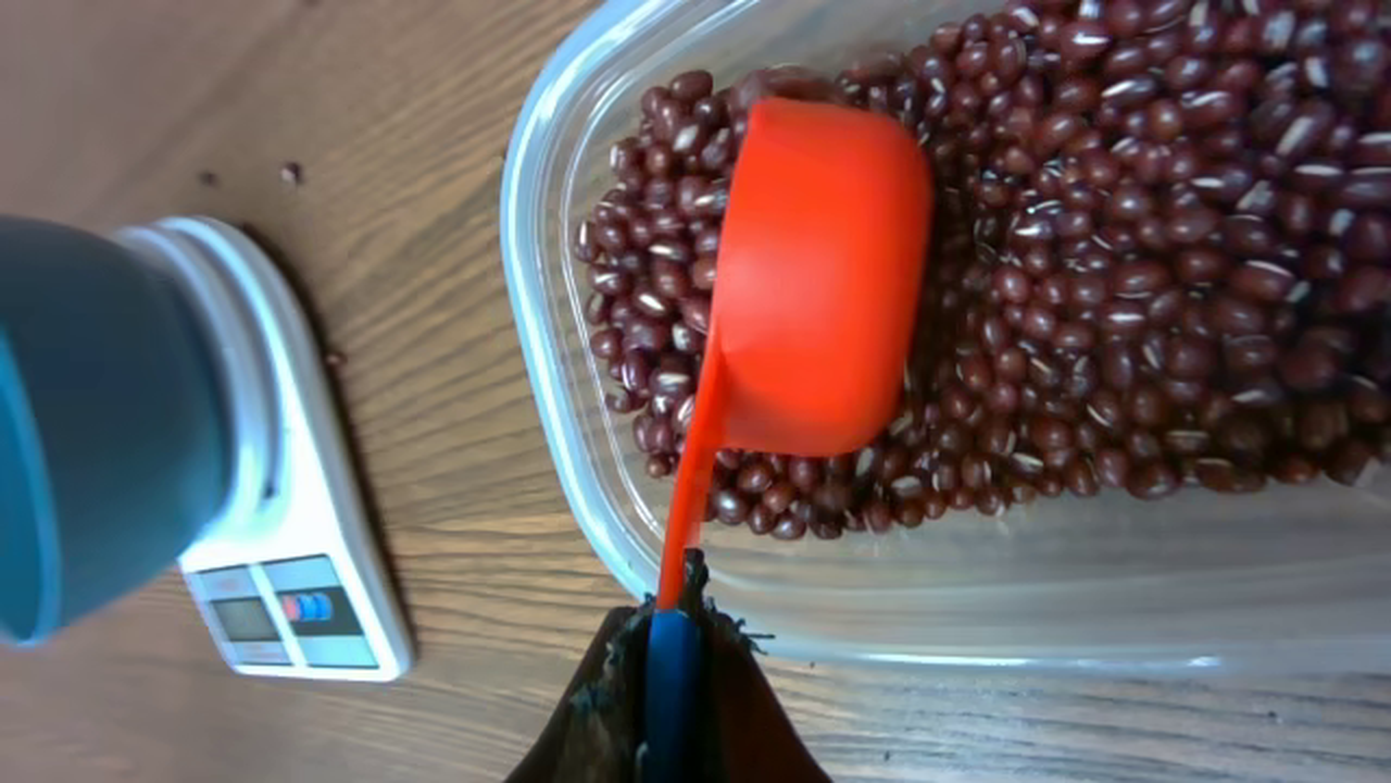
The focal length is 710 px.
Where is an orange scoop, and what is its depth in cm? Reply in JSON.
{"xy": [822, 240], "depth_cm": 10.2}
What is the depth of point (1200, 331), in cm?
10.7
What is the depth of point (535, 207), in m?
0.133
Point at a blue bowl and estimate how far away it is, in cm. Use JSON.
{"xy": [114, 412], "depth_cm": 23.2}
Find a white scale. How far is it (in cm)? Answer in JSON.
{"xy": [283, 566], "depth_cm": 31.3}
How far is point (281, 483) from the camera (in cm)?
29.5
